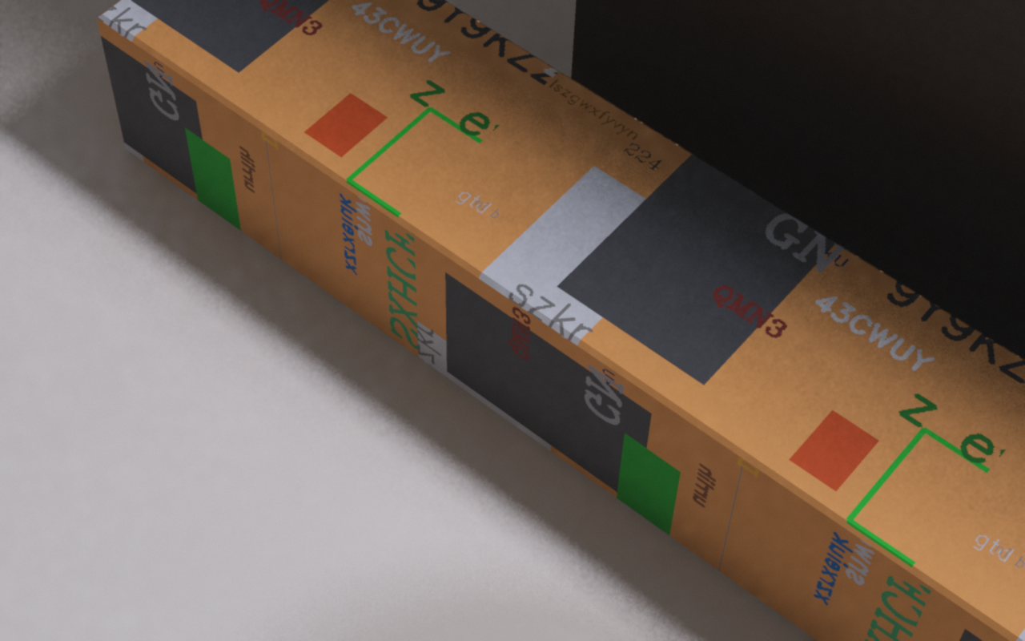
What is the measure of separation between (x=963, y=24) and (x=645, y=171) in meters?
0.057

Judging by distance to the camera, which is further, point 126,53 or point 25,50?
point 25,50

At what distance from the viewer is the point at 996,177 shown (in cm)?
31.1

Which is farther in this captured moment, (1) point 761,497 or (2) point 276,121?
(2) point 276,121

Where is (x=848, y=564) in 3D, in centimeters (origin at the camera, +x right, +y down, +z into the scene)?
(5.0, 3.6, 28.9)

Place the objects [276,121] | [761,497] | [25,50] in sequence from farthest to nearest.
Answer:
[25,50] → [276,121] → [761,497]

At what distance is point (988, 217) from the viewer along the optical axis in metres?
0.319

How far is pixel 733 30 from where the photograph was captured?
32.7cm

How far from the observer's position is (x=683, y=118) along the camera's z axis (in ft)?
1.153

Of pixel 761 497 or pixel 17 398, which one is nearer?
pixel 761 497

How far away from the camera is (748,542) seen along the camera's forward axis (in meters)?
0.305

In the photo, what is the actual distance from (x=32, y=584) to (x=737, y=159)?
0.143 metres

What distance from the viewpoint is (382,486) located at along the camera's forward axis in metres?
0.327

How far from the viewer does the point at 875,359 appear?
30.0 centimetres

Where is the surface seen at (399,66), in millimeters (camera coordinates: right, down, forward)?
(-19, -44, 333)

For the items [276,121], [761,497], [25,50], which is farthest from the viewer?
[25,50]

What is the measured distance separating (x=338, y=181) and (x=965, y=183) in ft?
0.336

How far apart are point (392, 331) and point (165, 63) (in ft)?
0.198

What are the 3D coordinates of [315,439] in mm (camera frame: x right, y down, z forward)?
(-34, 20, 332)

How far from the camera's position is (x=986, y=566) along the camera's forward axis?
0.916 ft

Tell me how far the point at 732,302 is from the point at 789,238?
16 mm

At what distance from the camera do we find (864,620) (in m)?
0.297
